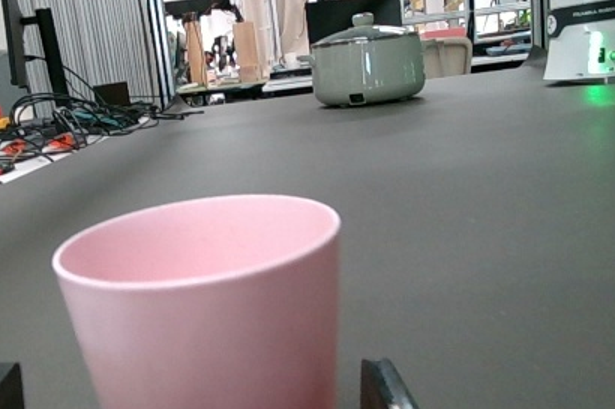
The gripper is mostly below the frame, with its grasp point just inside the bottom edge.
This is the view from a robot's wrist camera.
fingertip-to-pink cup at (206, 372) lateral offset = right by 5 millimeters
the pink cup at (206, 372) range from camera = 127 millimeters
Up or down in image to aim the jaws at the pink cup at (206, 372) = up
